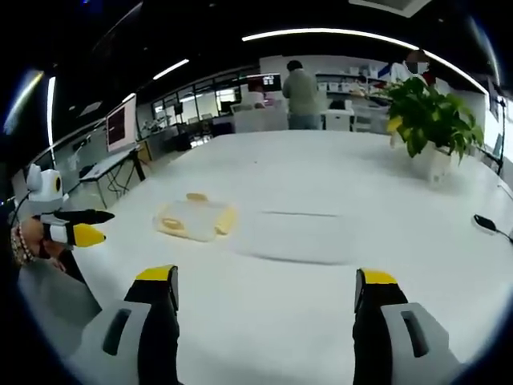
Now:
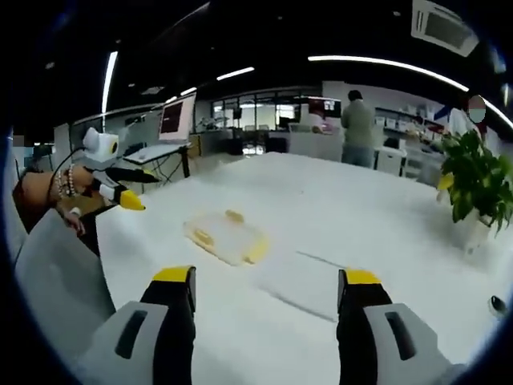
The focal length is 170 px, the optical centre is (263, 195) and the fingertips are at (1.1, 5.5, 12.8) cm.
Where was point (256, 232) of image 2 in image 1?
[222, 206]
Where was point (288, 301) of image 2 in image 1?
[270, 257]
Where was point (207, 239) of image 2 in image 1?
[176, 225]
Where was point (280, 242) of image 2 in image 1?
[246, 209]
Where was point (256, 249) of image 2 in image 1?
[225, 220]
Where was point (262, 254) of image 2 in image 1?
[233, 223]
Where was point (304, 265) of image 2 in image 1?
[275, 222]
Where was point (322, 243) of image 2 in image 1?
[287, 199]
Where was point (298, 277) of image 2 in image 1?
[273, 234]
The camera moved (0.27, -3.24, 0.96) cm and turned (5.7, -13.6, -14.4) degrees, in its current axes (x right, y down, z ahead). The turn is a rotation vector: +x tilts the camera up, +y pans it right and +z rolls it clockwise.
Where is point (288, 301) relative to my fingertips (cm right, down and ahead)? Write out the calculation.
In image 1: (270, 257)
Lens distortion: too large to triangulate
Depth by eye ≈ 21.0 cm
Right of the camera ≈ 3.7 cm
Down from the camera ≈ 15.4 cm
Offset = (right, down, depth) - fingertips = (3.7, 15.4, 21.0) - (1.1, 5.5, 12.8) = (2.6, 9.9, 8.2) cm
If I closed now, would that point be between the fingertips? no
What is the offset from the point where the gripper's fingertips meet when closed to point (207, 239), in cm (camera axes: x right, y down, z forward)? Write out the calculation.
In image 1: (176, 225)
Lens distortion: too large to triangulate
Depth by eye ≈ 29.8 cm
Right of the camera ≈ -10.5 cm
Down from the camera ≈ 8.3 cm
Offset = (right, down, depth) - fingertips = (-10.5, 8.3, 29.8) - (1.1, 5.5, 12.8) = (-11.6, 2.8, 17.0) cm
If I closed now, would that point be between the fingertips? no
